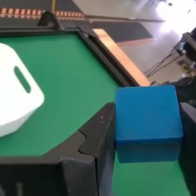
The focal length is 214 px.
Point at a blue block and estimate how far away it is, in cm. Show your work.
Position in the image: (148, 120)
Edges: (147, 87), (150, 161)
Span in the image = √((150 - 147)² + (161 - 87)²) = 74 px
True span ≈ 3.5 cm
Depth = focal length · true span / span in the image = 214 · 3.5 / 74 = 10.1 cm
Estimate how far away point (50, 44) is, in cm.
57.0
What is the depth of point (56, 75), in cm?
50.9
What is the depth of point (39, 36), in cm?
56.4
